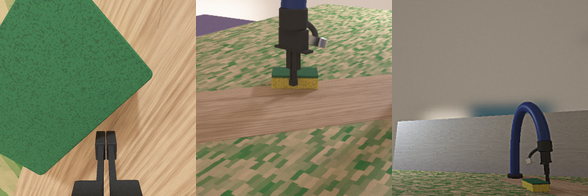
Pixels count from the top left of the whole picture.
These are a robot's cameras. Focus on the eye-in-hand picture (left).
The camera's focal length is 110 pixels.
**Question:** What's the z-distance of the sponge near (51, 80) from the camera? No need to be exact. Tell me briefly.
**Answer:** Close to 6 centimeters.

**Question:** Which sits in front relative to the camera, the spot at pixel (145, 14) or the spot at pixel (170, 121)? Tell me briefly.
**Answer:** Going with the spot at pixel (145, 14).

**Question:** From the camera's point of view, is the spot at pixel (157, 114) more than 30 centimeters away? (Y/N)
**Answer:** N

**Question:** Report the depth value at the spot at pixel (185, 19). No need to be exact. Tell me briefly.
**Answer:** Roughly 8 centimeters from the viewpoint.

